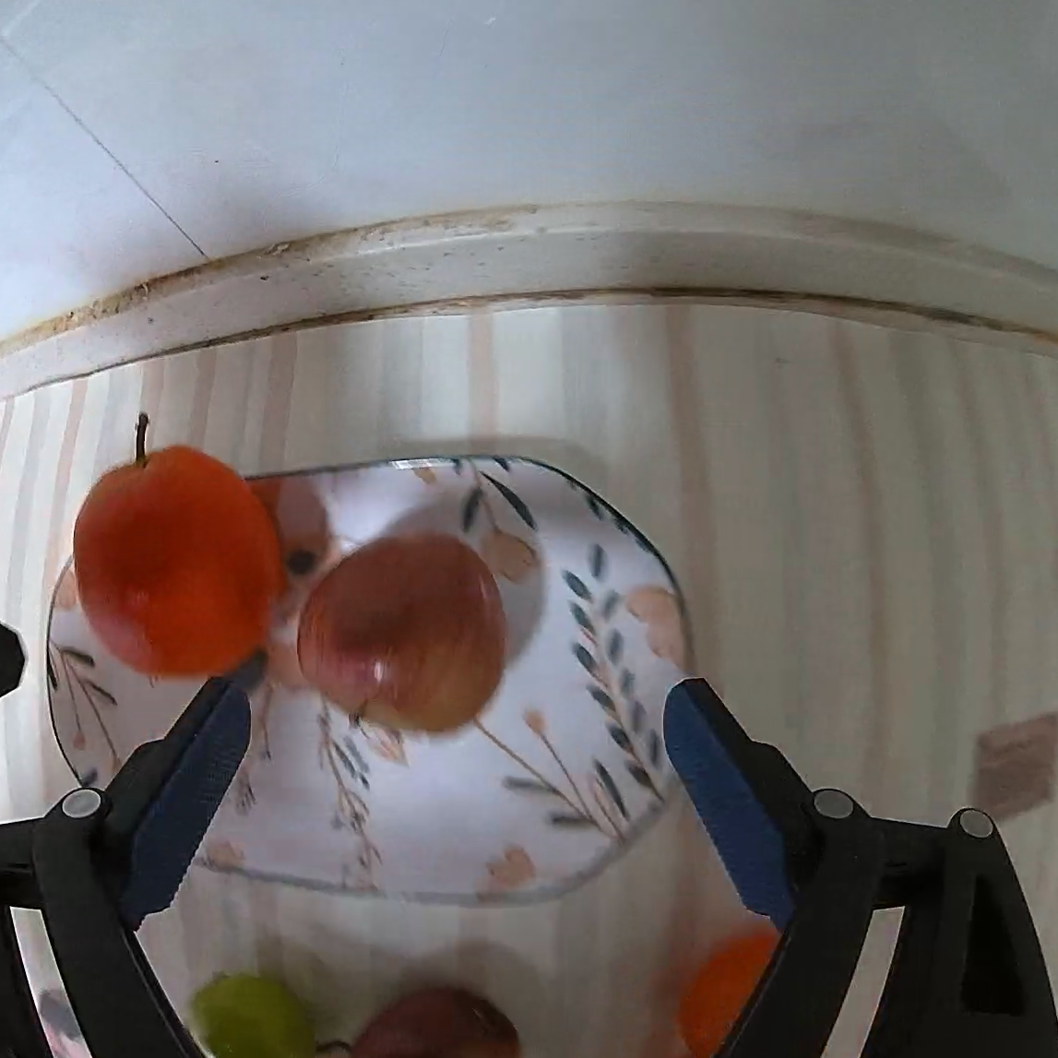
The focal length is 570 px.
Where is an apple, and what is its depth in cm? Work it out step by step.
Pixel: (406, 630)
Endpoints: (298, 614), (507, 643)
Size in the image = sqrt((507 - 298)^2 + (643 - 614)^2) = 211 px
True size ≈ 5.9 cm
Distance = focal length * true size / size in the image = 570 * 5.9 / 211 = 15.9 cm
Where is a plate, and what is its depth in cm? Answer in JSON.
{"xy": [588, 825], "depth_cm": 17.6}
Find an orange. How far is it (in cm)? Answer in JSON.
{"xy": [178, 563], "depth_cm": 16.2}
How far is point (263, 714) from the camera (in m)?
0.217
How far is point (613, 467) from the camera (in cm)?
21.8
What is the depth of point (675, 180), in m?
0.175
